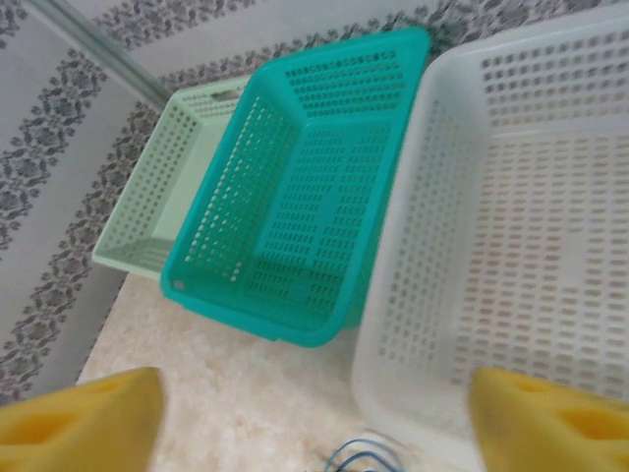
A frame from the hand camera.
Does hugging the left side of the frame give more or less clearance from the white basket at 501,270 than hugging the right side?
more
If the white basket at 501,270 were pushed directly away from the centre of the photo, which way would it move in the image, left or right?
right
